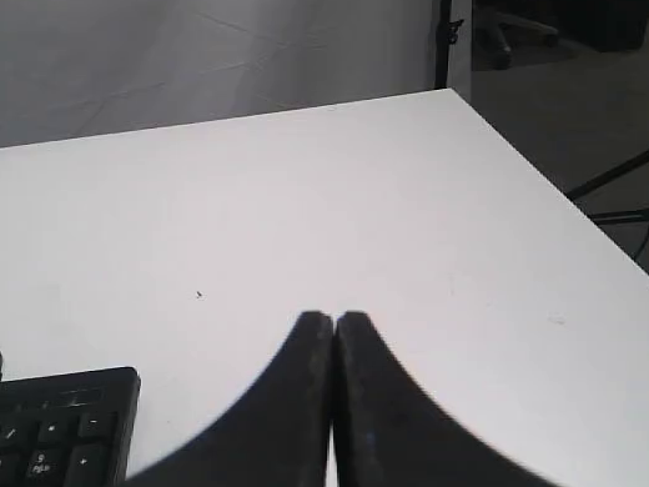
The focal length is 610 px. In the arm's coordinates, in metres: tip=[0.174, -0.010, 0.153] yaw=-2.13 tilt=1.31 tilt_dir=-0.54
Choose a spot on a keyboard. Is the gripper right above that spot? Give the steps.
Keyboard: pixel (29, 453)
Where the gripper would land: below the picture
Offset right in the picture ≈ -0.155 m
Offset up in the picture ≈ 0.100 m
Picture right, in the arm's axes = (cos(yaw), sin(yaw)) = (cos(-2.13), sin(-2.13)) = (-0.531, -0.848)
Picture up, in the arm's axes = (-sin(yaw), cos(yaw)) = (0.848, -0.531)
Move = offset right · picture right + offset up · picture up = -0.155 · (-0.531, -0.848) + 0.100 · (0.848, -0.531) = (0.167, 0.078) m
Goal = tip + move = (0.174, -0.010) + (0.167, 0.078) = (0.341, 0.068) m
Length of the move = √(0.167² + 0.078²) = 0.184 m
Lined up (within 0.02 m)? 0.184 ≥ 0.02, so no
